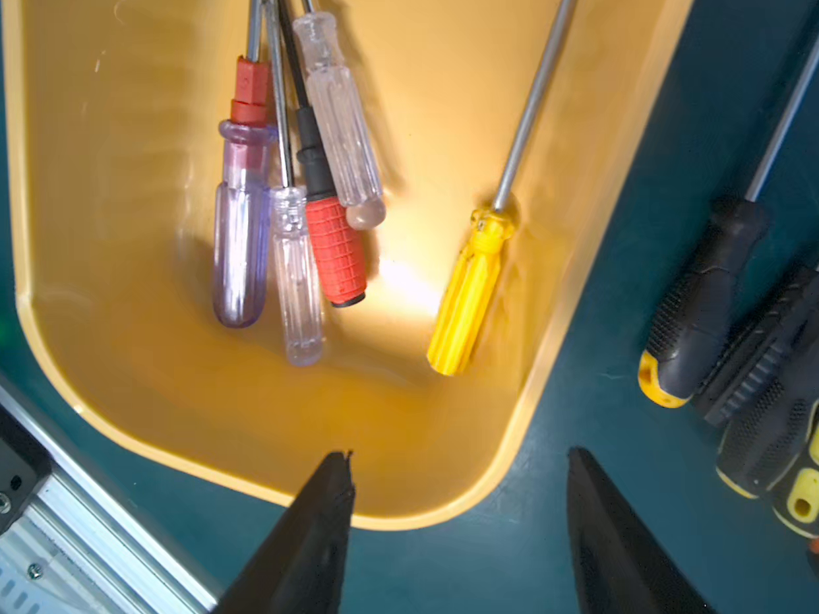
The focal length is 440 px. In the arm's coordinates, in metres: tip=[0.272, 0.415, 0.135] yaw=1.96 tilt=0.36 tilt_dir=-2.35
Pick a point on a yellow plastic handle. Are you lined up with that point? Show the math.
Yellow plastic handle: at (471, 299)
Going straight down, the gripper lands at: (480, 341)
Offset right in the picture ≈ -0.004 m
Offset up in the picture ≈ 0.017 m
Picture right, in the arm's axes = (cos(yaw), sin(yaw)) = (cos(1.96), sin(1.96)) = (-0.379, 0.925)
Picture up, in the arm's axes = (-sin(yaw), cos(yaw)) = (-0.925, -0.379)
Move = offset right * picture right + offset up * picture up = -0.004 * (-0.379, 0.925) + 0.017 * (-0.925, -0.379) = (-0.014, -0.010) m
New position = tip + move = (0.272, 0.415) + (-0.014, -0.010) = (0.258, 0.405) m
Distance to move = sqrt((-0.014)^2 + (-0.010)^2) = 0.017 m
Lined up (within 0.02 m)? 0.017 < 0.02, so yes
